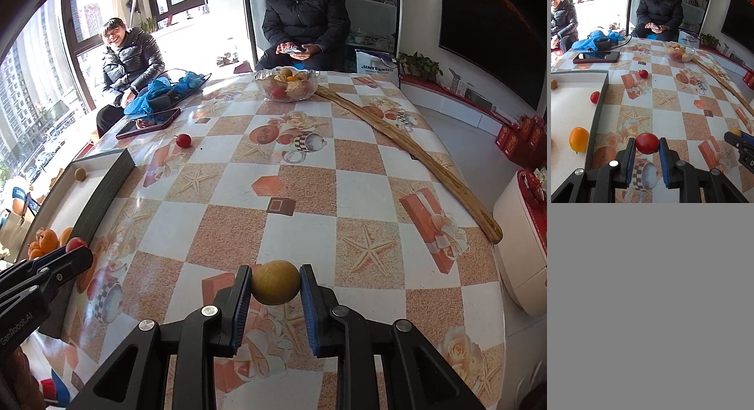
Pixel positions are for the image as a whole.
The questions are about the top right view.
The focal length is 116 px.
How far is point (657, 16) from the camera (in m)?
0.923
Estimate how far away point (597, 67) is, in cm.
30.8
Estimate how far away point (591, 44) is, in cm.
34.8
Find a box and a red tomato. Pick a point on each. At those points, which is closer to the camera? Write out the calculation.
Box: pixel (601, 98), depth ≈ 20.4 cm
Red tomato: pixel (647, 143), depth ≈ 10.6 cm
Compare the depths: 10.6 < 20.4
Closer to the camera: red tomato
